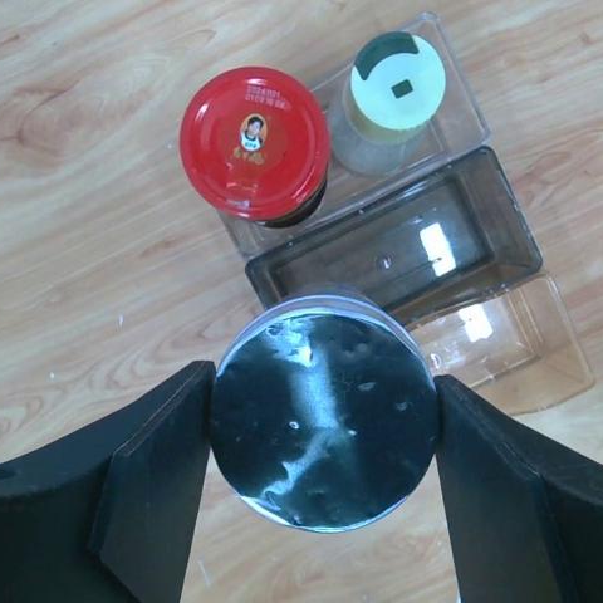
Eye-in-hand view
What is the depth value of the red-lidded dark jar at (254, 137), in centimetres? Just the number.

23.4

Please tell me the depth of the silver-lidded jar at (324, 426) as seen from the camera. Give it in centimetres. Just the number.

12.5

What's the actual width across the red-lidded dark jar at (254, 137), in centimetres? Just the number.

6.6

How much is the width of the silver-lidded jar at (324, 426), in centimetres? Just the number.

5.4

